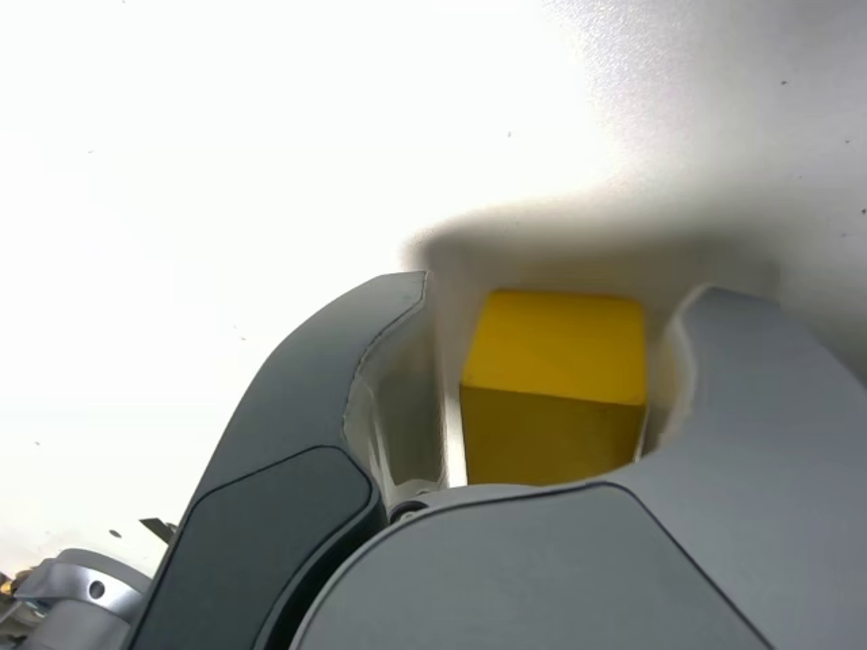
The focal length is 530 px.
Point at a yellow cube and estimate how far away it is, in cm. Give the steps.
Location: (556, 382)
Endpoints: (461, 387), (645, 387)
Size in the image = 645 - 461 = 184 px
True size ≈ 3.9 cm
Depth = focal length × true size / size in the image = 530 × 3.9 / 184 = 11.2 cm
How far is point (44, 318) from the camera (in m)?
0.216
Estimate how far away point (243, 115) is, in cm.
13.7
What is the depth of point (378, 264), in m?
0.154
